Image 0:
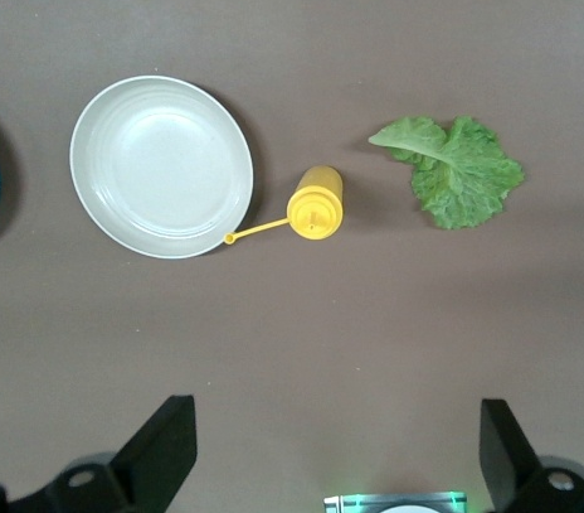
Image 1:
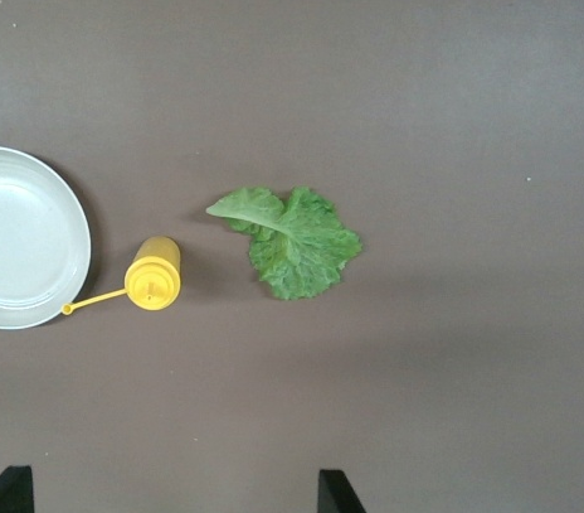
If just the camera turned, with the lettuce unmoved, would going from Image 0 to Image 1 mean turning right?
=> yes
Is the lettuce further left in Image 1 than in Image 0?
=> yes
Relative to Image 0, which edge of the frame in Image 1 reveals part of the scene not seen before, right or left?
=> right
